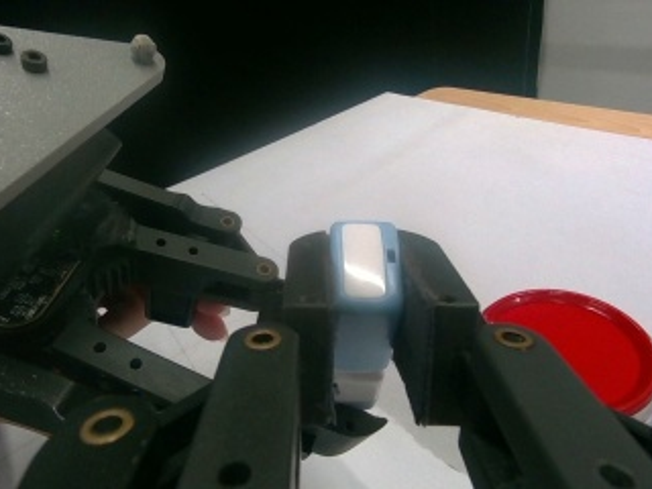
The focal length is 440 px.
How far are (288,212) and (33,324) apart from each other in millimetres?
296

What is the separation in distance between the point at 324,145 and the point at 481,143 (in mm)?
163

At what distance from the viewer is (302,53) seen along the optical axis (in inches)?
28.87

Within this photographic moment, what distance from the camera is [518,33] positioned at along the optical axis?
1.233 meters

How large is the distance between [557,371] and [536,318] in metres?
0.156

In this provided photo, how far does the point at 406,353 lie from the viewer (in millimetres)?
102

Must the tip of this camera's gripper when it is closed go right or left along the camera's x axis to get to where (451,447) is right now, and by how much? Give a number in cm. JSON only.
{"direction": "right", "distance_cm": 4.6}

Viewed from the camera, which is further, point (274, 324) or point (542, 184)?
point (542, 184)

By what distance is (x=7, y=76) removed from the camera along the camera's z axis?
68mm

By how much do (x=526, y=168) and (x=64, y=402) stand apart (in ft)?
1.192

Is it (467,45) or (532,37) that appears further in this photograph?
(532,37)

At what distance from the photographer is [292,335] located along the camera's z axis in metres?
0.084

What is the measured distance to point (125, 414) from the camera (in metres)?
0.070

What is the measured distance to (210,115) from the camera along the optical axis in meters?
0.633

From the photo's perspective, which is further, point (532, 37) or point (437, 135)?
point (532, 37)

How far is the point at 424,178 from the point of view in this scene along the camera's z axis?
1.258ft

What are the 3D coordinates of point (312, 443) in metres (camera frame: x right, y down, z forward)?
(-0.004, 0.055, 0.122)

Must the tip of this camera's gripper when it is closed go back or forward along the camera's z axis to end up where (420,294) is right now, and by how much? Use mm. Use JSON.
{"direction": "back", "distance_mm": 19}

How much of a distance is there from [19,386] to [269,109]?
666 millimetres

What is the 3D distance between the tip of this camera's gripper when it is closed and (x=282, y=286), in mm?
28

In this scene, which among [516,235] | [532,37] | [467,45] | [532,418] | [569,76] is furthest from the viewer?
[569,76]

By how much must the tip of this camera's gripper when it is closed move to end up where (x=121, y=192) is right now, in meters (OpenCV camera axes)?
(-0.065, -0.023, 0.011)

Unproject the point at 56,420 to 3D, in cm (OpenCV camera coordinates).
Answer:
(-5.3, 3.4, 8.5)

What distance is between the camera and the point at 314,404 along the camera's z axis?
0.092m

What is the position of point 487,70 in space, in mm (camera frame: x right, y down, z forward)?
(430, -462, 1175)

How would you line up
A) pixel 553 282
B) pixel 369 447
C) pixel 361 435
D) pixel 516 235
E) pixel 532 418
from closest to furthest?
pixel 532 418 → pixel 361 435 → pixel 369 447 → pixel 553 282 → pixel 516 235

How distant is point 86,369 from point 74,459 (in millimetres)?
34
